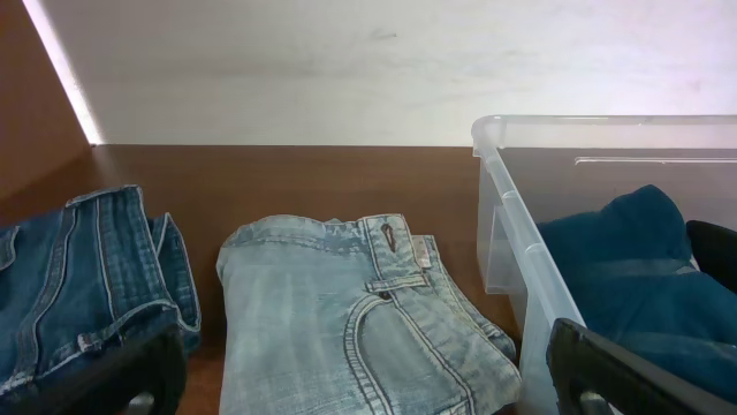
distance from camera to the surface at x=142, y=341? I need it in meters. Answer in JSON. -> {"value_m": 0.080}
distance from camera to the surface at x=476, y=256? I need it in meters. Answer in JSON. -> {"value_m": 0.383}
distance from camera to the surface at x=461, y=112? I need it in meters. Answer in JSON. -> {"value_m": 0.593}
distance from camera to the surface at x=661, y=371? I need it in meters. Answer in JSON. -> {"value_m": 0.066}
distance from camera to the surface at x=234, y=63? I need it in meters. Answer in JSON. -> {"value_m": 0.581}
